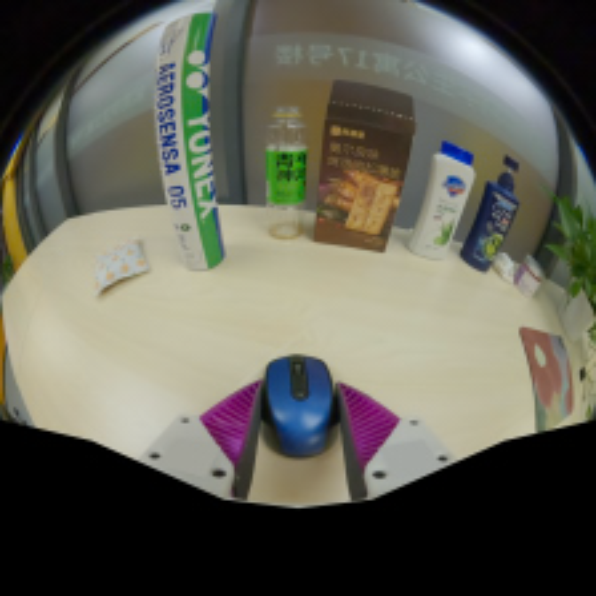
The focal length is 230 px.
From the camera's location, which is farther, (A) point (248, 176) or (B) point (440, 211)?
(A) point (248, 176)

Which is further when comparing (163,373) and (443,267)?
(443,267)

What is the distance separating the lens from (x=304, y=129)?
0.840 ft

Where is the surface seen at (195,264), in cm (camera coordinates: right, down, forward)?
(-14.2, -4.5, 29.8)

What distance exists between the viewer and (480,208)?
0.29 meters

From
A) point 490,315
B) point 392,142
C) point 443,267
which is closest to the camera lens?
point 392,142

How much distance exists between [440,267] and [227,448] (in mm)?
392

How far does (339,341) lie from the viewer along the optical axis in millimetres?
237

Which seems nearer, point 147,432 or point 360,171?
point 147,432

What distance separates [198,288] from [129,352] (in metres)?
0.12

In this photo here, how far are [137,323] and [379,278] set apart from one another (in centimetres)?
32.8

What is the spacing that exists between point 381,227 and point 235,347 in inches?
10.31

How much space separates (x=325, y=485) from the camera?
137mm

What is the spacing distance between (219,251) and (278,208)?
10.7cm

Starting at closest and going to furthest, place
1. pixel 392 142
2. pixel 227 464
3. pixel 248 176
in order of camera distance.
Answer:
pixel 227 464
pixel 392 142
pixel 248 176

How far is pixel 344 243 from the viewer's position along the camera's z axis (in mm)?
354

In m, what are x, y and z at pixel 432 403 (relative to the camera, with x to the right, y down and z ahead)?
(0.132, 0.105, 0.184)

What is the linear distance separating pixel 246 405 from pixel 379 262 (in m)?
0.29

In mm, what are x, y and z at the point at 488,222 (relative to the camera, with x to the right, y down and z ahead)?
(328, -130, 281)

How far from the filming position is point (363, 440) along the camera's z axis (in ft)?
0.30

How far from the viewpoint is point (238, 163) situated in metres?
0.47

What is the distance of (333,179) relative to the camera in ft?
0.93

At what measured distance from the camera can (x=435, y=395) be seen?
0.623 feet
